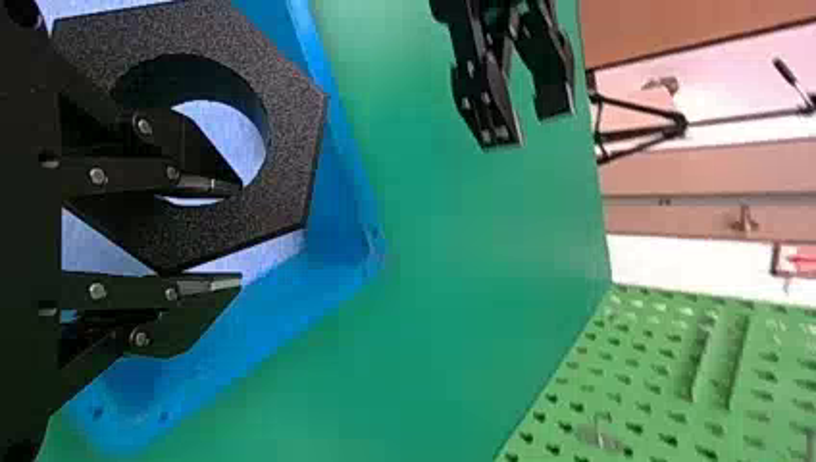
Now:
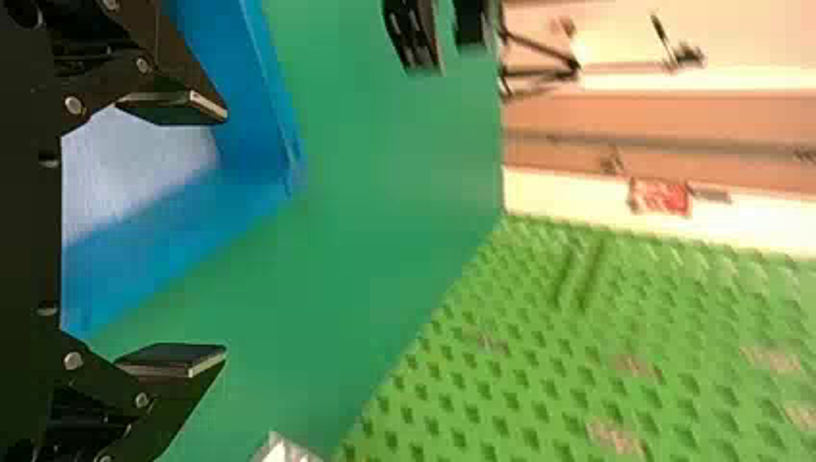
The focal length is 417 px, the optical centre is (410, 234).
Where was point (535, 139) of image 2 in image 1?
[644, 203]
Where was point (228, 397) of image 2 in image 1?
out of view
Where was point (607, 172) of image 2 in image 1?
[738, 236]
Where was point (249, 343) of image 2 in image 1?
[331, 435]
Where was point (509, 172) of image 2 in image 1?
[613, 240]
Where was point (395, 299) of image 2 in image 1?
[490, 386]
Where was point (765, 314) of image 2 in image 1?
out of view
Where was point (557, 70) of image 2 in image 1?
[661, 128]
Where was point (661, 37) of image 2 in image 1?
[789, 81]
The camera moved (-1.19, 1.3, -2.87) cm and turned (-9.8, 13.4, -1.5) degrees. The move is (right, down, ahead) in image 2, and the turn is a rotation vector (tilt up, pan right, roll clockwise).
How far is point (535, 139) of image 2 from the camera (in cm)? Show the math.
In image 1: (644, 203)
Lens distortion: small
Without the rotation = (644, 203) rotated by (9.8, -13.4, 1.5) degrees = (534, 140)
Parallax in x = 534 - 535 = -1 px, too small to triangulate
Depth ~ 182.0 cm
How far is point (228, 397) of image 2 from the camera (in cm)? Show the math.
In image 1: out of view, so can't triangulate
Depth ~ 47.2 cm
